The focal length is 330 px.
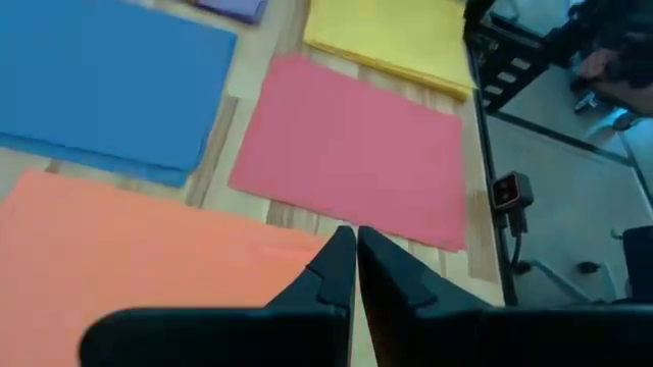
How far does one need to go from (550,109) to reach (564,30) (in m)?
1.64

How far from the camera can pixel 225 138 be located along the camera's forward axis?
1.323 feet

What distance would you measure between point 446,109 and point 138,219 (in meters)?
0.49

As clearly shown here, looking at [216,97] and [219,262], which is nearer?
[219,262]

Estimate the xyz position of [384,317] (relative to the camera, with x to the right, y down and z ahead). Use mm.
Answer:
(13, 30, 76)

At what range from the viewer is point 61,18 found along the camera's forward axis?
0.41 metres

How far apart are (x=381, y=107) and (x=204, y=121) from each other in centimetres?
26.4

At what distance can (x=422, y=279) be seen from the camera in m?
0.07

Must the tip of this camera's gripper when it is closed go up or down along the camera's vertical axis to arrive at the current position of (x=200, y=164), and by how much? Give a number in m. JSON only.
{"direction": "up", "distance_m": 0.045}

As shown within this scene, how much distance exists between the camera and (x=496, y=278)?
440mm

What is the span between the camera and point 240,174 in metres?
0.39

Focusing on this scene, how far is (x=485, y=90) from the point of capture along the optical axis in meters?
0.85

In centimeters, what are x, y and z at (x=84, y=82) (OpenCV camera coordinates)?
(-28.2, -12.1, 37.6)

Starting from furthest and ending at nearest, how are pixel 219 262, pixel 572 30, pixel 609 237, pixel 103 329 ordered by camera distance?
pixel 609 237, pixel 572 30, pixel 219 262, pixel 103 329

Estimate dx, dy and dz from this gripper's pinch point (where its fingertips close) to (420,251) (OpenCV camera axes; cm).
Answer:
(10.7, 6.3, 31.1)

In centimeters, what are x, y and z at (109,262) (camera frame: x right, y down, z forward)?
(-20.4, 7.0, 30.4)

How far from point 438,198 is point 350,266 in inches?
16.63

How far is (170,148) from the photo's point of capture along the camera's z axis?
1.225ft

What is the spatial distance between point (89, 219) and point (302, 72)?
0.33 meters

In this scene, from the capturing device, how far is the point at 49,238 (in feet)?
0.97

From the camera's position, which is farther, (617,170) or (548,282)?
(617,170)

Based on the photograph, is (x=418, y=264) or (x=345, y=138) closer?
(x=418, y=264)

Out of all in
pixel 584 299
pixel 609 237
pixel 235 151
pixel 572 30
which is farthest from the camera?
pixel 609 237

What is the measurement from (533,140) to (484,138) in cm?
163.0

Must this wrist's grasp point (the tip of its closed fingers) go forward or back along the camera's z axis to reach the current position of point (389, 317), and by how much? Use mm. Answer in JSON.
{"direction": "back", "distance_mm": 37}

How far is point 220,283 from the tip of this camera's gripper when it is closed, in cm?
25.9

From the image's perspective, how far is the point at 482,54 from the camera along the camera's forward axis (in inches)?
30.66
